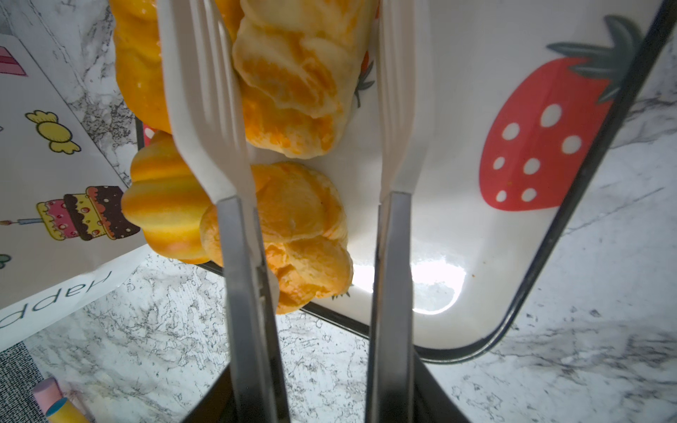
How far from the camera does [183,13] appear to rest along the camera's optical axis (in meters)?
0.071

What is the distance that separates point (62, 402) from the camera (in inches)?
14.75

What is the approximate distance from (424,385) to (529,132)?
0.386 ft

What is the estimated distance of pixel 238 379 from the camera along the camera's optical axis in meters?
0.062

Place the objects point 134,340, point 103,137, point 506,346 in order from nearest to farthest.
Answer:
point 506,346
point 103,137
point 134,340

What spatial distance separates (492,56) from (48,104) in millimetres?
334

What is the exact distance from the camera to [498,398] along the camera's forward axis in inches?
6.31

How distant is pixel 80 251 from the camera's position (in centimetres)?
17.2

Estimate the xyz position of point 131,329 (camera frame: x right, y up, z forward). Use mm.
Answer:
(-238, -144, 286)

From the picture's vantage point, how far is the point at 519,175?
11.9cm

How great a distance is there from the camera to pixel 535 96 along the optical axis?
0.362ft

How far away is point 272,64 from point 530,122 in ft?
0.400

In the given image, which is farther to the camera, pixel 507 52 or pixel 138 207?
pixel 138 207

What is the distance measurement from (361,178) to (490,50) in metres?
0.085

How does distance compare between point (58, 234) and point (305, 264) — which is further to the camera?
point (58, 234)

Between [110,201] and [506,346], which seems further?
[110,201]

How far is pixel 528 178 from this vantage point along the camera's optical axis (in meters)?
0.117

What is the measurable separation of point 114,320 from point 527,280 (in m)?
0.418

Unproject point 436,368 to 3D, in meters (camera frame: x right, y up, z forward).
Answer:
(0.077, -0.111, 0.170)

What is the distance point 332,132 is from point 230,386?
9.6 centimetres

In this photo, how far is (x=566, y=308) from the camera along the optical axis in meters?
0.133

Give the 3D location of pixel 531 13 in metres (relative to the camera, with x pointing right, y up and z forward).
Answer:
(0.089, 0.078, 0.103)

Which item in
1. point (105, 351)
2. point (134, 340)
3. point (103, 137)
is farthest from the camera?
point (105, 351)
